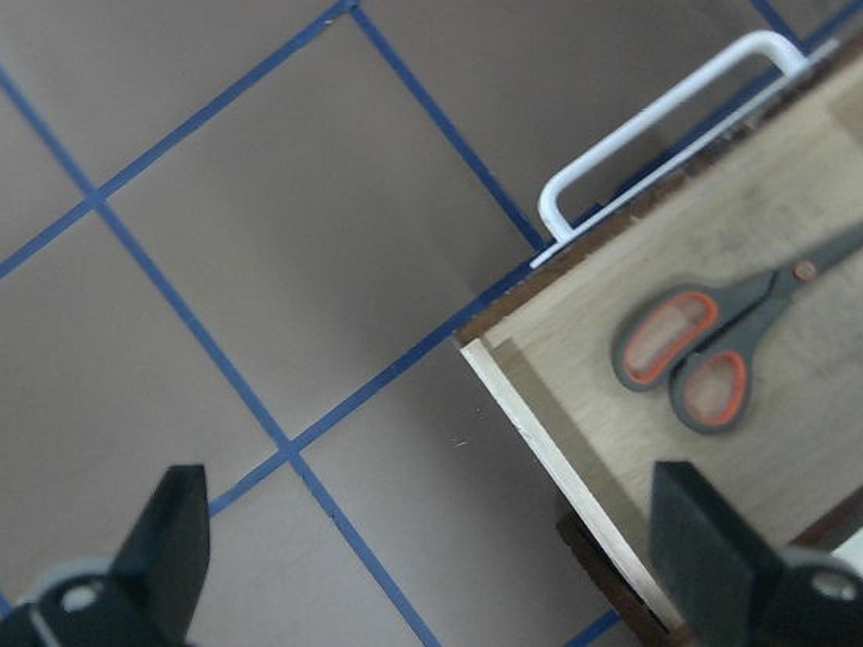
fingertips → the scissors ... 30.2 centimeters
